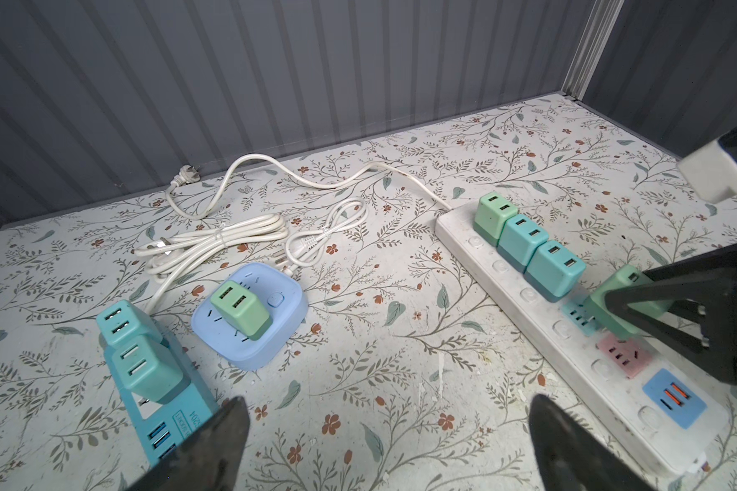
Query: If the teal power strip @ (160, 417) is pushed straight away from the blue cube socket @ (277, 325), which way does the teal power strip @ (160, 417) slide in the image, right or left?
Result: Left
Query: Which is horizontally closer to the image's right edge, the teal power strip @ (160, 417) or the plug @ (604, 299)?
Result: The plug
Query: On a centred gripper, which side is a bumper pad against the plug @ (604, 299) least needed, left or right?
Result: Left
